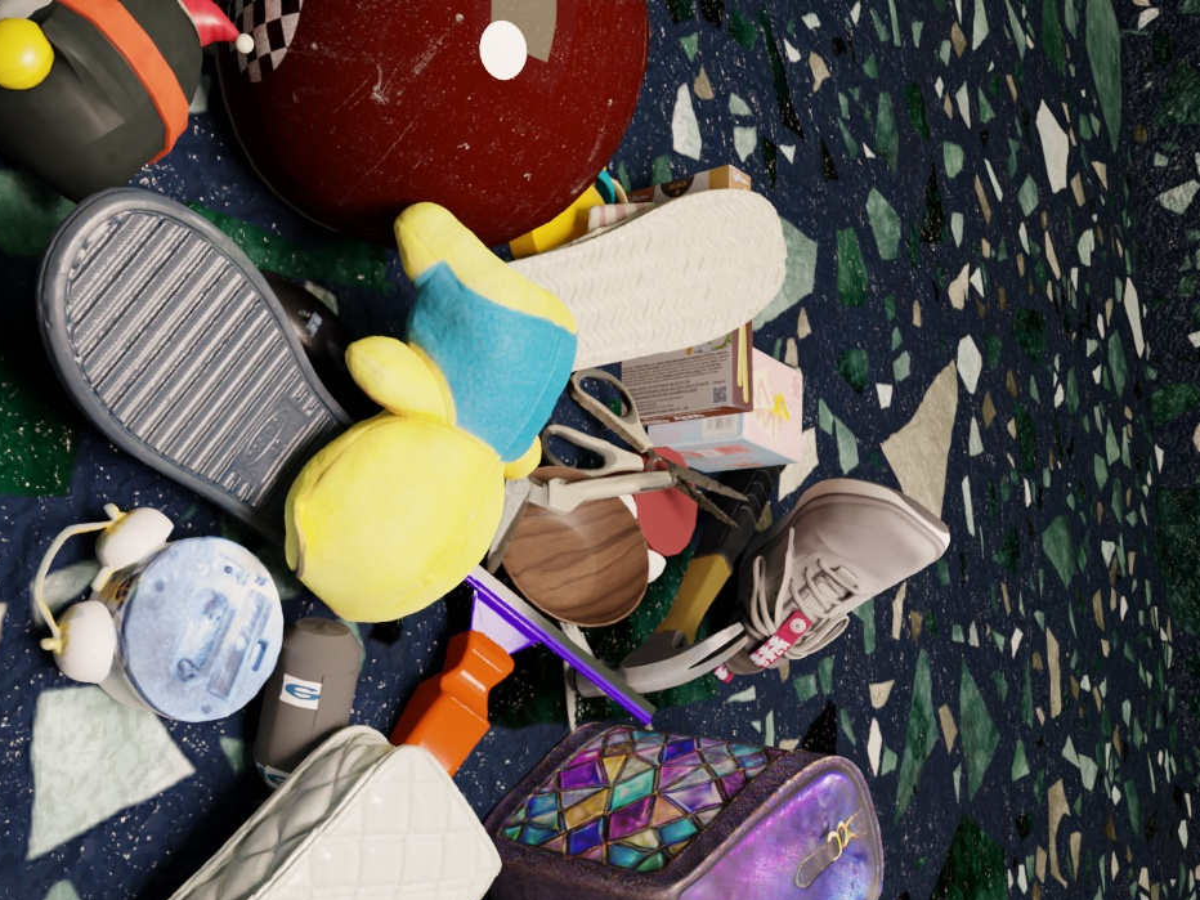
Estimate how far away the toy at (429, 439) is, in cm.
62.0
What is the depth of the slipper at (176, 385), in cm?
59.2
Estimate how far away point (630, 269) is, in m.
0.807
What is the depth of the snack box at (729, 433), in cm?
96.4
